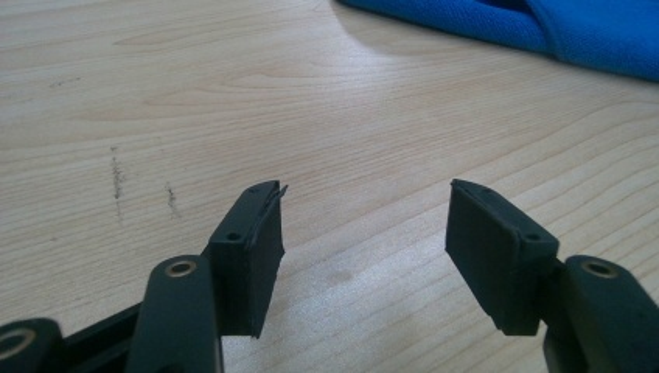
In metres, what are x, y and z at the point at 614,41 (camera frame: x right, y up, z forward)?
(0.176, 0.090, 0.207)

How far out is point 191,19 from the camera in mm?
216

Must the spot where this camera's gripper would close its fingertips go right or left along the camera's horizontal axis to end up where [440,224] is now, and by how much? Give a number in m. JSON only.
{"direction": "right", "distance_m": 0.040}

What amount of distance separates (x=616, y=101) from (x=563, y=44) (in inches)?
1.88

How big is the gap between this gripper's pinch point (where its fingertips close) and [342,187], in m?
0.044

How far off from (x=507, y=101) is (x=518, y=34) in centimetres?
5.4

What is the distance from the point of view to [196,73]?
18.9 centimetres

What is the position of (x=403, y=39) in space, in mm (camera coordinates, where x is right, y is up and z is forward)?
(48, 97, 222)

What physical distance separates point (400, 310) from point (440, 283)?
21 mm

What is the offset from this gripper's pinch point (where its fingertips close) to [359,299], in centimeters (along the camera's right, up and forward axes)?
(0.2, -3.6, 1.6)

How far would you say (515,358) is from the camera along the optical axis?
12.3cm

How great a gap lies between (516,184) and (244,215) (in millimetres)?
141

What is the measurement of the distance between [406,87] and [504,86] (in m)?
0.063

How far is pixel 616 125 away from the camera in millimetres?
194

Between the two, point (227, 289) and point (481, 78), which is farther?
point (481, 78)

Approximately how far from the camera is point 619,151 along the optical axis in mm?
183

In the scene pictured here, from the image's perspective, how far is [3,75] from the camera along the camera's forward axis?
0.177 metres

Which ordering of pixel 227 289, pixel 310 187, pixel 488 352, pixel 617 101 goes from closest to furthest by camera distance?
pixel 227 289 → pixel 488 352 → pixel 310 187 → pixel 617 101

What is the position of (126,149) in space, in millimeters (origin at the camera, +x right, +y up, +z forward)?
(-96, 17, 158)

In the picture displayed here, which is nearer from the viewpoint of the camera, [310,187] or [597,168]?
[310,187]

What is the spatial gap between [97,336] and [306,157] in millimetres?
116

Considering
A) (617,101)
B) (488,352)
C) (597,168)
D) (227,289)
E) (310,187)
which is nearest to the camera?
(227,289)

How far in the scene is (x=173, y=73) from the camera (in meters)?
0.187

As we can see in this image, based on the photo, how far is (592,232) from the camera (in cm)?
15.4

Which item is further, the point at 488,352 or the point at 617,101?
the point at 617,101

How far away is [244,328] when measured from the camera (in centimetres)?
7.3

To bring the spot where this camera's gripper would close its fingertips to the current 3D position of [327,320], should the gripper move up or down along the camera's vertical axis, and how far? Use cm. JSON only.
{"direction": "down", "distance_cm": 4.2}
